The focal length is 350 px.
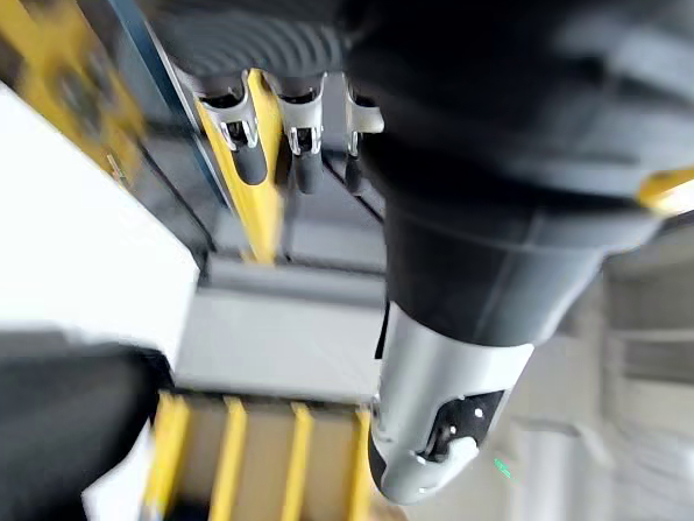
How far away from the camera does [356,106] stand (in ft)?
0.434

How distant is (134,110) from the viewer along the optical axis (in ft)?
3.351

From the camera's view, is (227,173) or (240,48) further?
(227,173)

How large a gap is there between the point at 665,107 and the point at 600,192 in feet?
0.045

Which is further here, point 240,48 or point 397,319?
point 397,319

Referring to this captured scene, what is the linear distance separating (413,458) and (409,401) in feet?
0.121

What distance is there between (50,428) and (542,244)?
286 millimetres

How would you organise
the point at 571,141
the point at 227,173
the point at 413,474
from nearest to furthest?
the point at 571,141 → the point at 413,474 → the point at 227,173

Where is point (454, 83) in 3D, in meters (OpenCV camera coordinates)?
(0.016, -0.026, 0.052)

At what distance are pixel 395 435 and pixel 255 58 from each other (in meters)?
0.140

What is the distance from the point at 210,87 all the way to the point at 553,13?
0.299ft

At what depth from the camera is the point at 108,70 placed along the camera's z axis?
2.940 feet

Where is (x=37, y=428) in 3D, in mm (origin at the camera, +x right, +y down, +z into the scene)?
(-183, 99, 205)

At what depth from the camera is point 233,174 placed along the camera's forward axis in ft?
1.974

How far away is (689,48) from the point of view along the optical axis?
46mm

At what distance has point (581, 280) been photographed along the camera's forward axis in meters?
0.077

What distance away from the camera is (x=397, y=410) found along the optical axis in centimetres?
13.4

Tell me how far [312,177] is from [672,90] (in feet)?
0.565

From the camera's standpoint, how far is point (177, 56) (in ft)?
0.282

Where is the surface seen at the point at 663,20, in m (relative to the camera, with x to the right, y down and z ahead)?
(0.039, -0.029, 0.043)

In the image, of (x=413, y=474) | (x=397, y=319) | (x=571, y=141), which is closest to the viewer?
(x=571, y=141)

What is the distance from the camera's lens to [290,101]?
0.489ft
